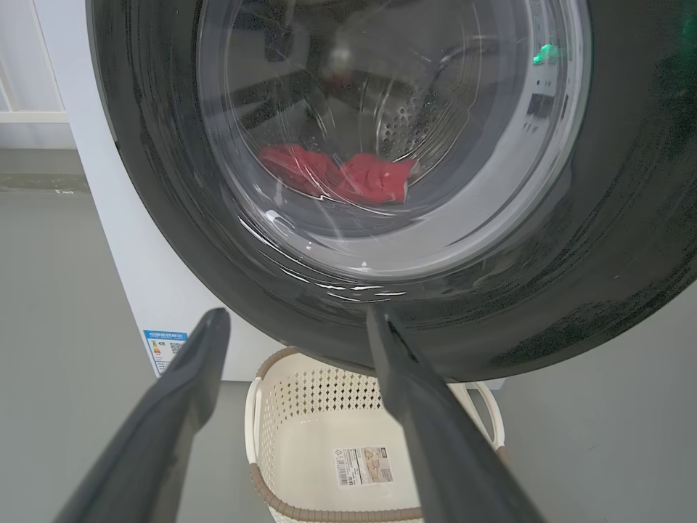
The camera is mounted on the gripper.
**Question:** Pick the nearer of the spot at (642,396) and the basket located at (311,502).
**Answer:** Weighing the spot at (642,396) against the basket located at (311,502) for camera distance, the nearer is the basket located at (311,502).

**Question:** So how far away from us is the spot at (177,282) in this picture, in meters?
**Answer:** The estimated depth of the spot at (177,282) from the camera is 0.438 meters.

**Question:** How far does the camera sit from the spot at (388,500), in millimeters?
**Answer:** The range from the camera to the spot at (388,500) is 465 millimeters.

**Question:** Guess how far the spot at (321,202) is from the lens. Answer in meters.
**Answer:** The spot at (321,202) is at a depth of 0.449 meters.

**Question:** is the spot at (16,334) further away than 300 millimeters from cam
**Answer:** Yes

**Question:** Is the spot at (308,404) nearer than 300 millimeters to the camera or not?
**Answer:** No

